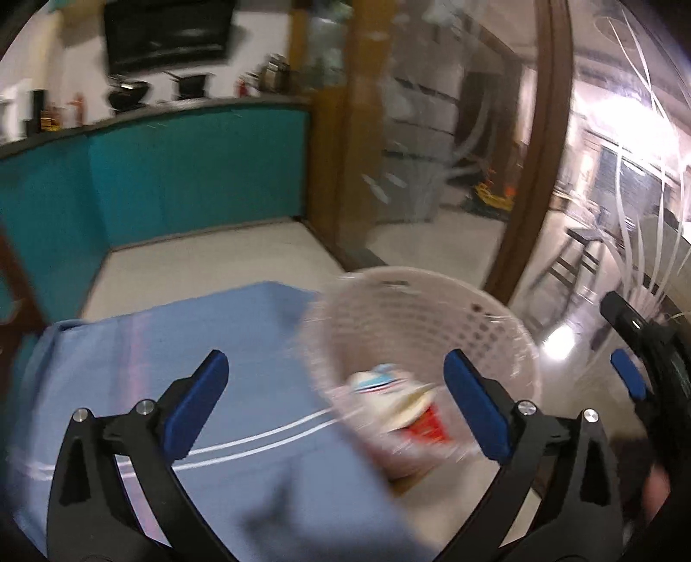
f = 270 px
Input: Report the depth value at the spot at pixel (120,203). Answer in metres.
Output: 1.067
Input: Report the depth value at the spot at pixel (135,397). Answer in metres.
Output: 0.206
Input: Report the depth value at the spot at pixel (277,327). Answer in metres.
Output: 0.320
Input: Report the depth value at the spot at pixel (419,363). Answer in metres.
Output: 0.408
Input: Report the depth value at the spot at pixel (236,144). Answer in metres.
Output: 1.228
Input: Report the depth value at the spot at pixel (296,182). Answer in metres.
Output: 1.520
